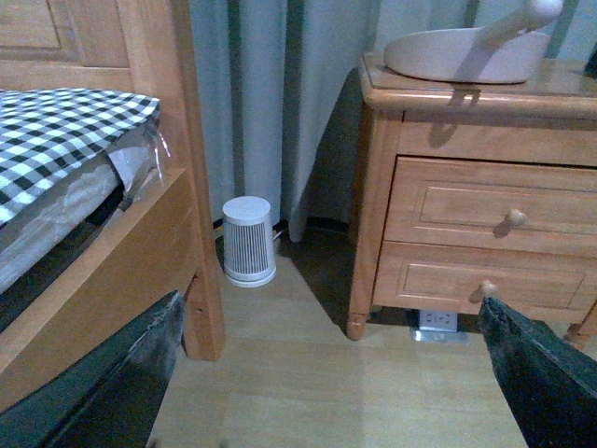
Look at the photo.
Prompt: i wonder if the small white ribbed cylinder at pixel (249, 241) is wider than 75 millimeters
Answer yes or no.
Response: Yes.

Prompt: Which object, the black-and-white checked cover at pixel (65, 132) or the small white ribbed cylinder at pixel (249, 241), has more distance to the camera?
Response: small white ribbed cylinder

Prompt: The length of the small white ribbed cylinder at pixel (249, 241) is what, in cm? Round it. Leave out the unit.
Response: 22

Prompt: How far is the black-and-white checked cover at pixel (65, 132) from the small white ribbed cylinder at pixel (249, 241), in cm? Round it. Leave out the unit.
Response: 56

